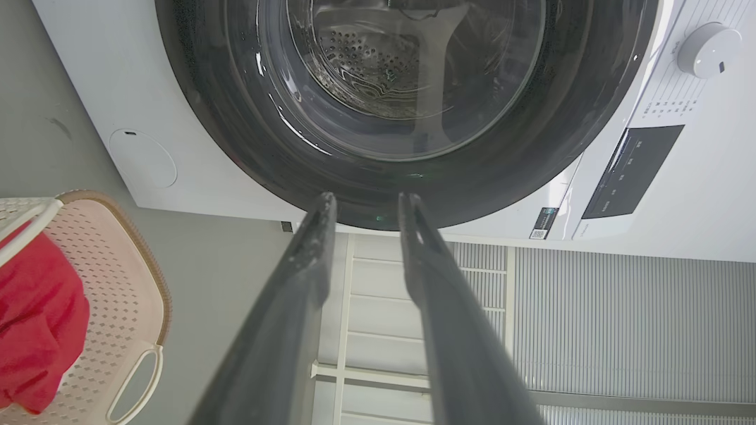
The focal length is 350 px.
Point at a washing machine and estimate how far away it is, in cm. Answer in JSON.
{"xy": [471, 72], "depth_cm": 43.8}
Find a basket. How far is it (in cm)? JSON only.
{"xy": [80, 218], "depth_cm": 43.3}
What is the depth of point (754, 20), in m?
0.376
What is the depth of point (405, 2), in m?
0.417
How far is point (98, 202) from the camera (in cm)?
41.4
